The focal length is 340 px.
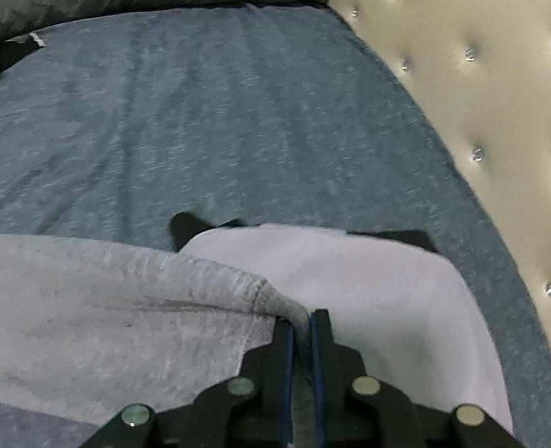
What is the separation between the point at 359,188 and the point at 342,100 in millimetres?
156

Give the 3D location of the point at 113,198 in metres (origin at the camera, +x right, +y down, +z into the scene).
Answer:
(-0.184, -0.029, 0.351)

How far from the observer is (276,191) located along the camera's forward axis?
0.374 meters

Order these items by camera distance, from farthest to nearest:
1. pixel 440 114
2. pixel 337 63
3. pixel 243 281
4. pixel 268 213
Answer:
pixel 337 63 → pixel 440 114 → pixel 268 213 → pixel 243 281

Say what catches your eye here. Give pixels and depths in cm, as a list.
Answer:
- padded cream headboard (521,88): 28.4 cm

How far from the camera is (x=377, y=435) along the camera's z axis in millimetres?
64

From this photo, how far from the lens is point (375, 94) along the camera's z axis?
0.468 meters

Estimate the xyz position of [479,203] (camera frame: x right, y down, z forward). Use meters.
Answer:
(0.265, -0.029, 0.381)

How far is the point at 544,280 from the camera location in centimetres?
29.4

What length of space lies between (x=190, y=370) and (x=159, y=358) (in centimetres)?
2.1

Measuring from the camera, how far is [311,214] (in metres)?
0.361

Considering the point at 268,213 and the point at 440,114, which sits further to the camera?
the point at 440,114

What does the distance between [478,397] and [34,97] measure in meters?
0.697

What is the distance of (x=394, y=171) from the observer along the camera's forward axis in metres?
0.395

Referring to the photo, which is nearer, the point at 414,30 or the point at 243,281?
the point at 243,281

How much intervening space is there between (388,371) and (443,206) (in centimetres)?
24.1

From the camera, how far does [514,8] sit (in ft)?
0.833

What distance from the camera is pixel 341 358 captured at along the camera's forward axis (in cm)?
9.4
